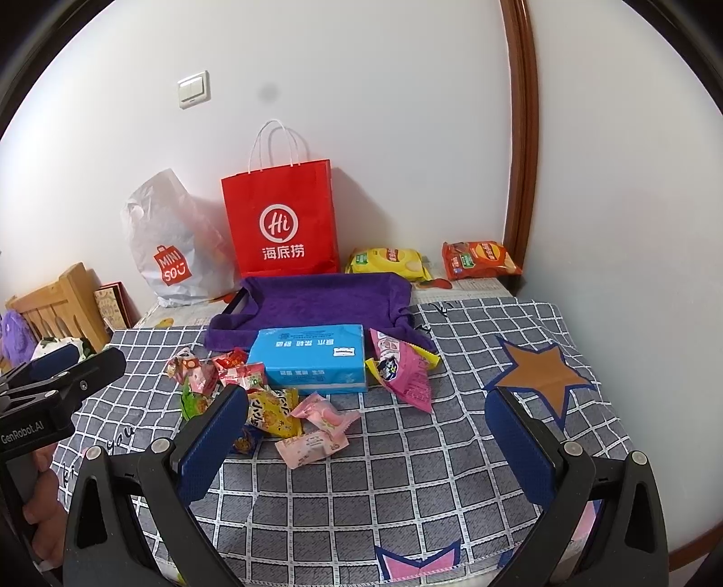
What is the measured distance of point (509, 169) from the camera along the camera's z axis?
59.5 cm

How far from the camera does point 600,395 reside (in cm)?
30.9

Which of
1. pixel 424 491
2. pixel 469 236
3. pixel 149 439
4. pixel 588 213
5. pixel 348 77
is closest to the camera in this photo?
pixel 424 491

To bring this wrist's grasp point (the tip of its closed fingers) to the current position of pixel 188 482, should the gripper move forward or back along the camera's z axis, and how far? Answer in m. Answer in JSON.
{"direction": "back", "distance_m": 0.073}

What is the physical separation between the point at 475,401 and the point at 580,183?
481 mm

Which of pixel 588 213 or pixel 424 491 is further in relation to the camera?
pixel 588 213

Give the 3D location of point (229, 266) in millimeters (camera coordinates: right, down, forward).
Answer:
(-326, -97, 599)

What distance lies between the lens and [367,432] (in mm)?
306

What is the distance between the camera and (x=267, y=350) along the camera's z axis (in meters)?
0.352

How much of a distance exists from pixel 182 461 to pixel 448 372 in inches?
14.16

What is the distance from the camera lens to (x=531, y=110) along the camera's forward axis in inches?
17.97

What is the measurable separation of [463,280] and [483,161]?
310 millimetres

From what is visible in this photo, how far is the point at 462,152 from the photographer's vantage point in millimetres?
574

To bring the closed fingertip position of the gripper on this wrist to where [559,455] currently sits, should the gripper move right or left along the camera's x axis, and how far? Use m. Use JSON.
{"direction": "right", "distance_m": 0.054}

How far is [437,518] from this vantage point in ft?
0.682

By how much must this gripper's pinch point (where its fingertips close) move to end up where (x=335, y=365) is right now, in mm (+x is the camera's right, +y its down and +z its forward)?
(-39, 33, 201)

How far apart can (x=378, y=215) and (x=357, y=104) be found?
28.1 cm

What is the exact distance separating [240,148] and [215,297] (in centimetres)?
36.4

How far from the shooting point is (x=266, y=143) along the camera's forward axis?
0.534 meters

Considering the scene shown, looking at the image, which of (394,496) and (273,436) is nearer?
(394,496)

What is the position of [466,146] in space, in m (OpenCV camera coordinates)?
(0.241, -0.392, 0.566)

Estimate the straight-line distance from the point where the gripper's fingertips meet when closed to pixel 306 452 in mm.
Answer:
181

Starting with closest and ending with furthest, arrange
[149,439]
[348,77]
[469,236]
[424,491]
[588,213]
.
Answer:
1. [424,491]
2. [149,439]
3. [588,213]
4. [348,77]
5. [469,236]

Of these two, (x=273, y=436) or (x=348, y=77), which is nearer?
(x=273, y=436)

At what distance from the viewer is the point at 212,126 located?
487mm

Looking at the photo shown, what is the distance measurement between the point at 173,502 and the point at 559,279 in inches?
27.47

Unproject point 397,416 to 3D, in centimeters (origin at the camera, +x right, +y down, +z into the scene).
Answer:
(3.7, 13.4, 32.4)
